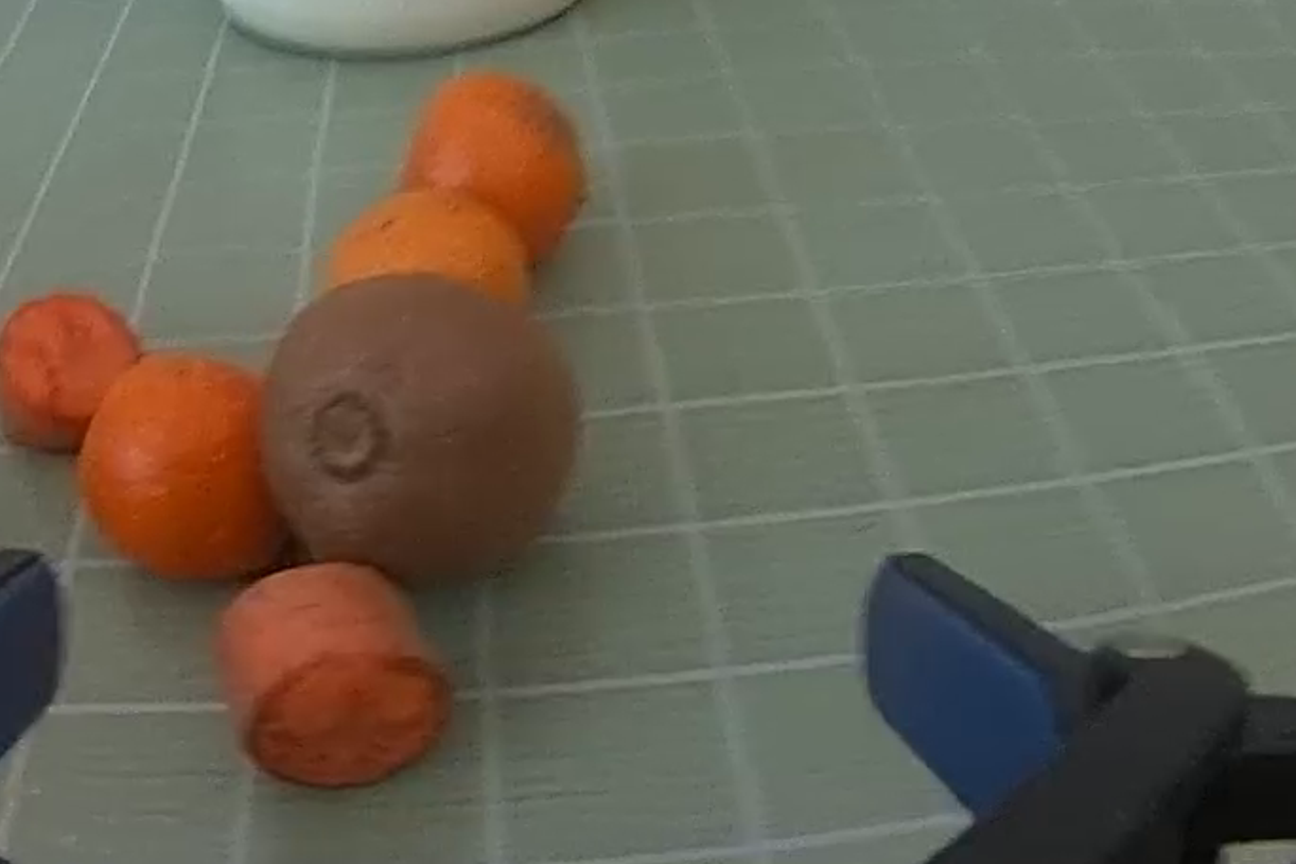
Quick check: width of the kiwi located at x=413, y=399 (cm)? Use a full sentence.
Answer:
The width of the kiwi located at x=413, y=399 is 4.7 cm.
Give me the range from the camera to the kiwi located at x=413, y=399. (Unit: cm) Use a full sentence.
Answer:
From where the picture was taken, the kiwi located at x=413, y=399 is about 19.7 cm away.
